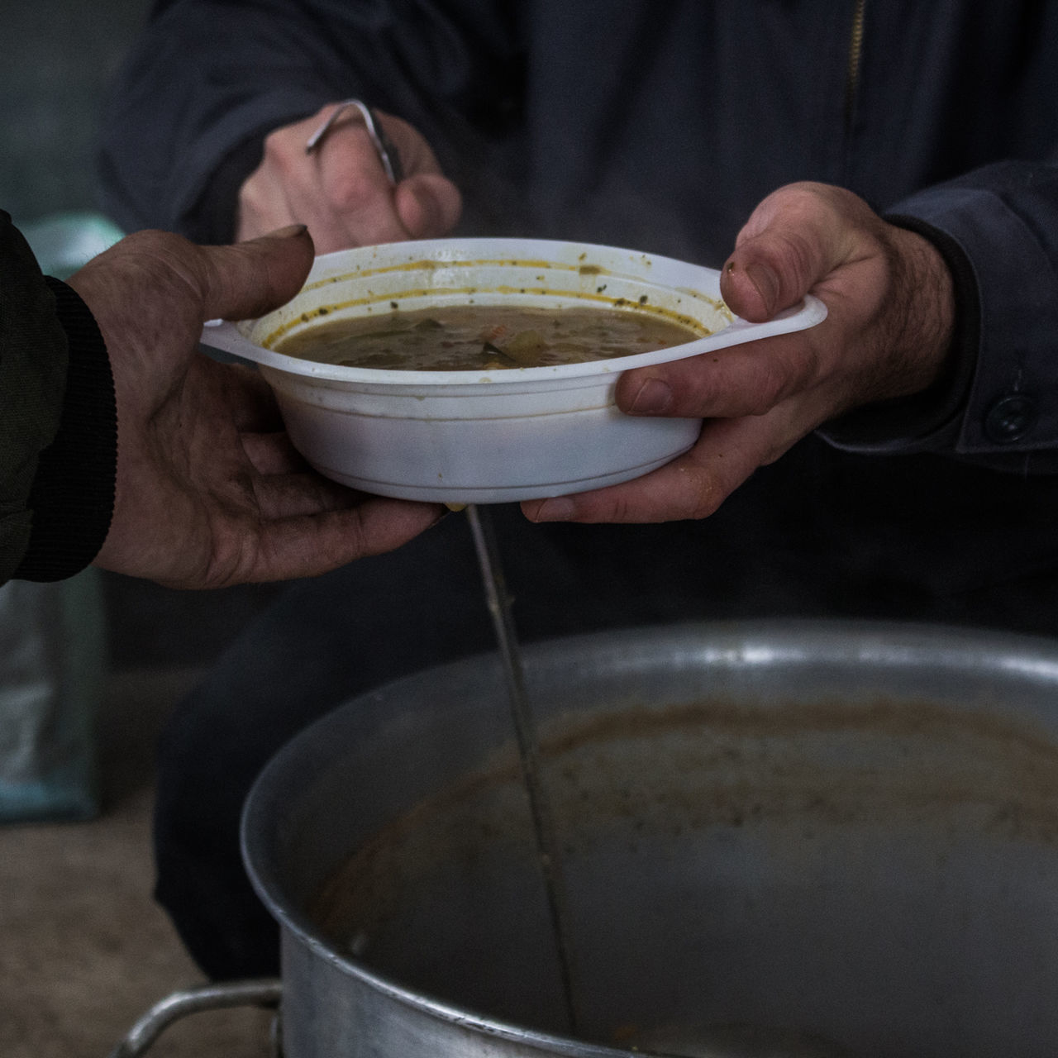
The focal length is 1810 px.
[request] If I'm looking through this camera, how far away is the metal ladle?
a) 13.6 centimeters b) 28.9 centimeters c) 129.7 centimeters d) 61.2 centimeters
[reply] d
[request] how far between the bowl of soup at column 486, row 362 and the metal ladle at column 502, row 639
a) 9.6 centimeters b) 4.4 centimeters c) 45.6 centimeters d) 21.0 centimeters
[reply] a
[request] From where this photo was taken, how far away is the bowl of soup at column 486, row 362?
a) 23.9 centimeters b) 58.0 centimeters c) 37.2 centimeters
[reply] b
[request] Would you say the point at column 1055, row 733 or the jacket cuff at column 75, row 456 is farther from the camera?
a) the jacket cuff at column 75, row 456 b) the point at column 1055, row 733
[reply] b
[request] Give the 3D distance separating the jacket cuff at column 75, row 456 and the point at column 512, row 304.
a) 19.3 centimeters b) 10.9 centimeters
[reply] a
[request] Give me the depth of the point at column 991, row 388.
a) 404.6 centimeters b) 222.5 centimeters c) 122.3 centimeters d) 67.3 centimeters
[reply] d
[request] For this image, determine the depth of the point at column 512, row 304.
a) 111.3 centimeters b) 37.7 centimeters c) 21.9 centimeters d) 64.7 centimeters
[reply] d
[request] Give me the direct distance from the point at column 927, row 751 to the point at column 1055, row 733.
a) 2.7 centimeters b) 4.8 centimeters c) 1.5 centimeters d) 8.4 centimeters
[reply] b
